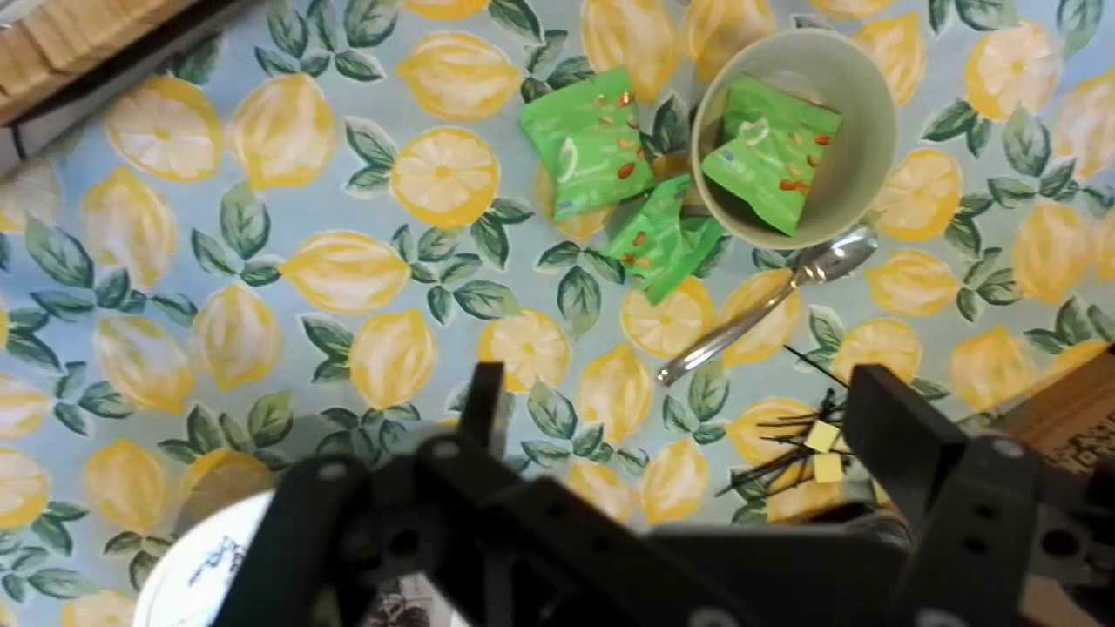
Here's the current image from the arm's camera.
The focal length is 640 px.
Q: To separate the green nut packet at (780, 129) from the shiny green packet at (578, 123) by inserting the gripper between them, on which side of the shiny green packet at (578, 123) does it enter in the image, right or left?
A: right
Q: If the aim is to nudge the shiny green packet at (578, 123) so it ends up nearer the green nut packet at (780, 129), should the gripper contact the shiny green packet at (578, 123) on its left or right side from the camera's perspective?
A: left
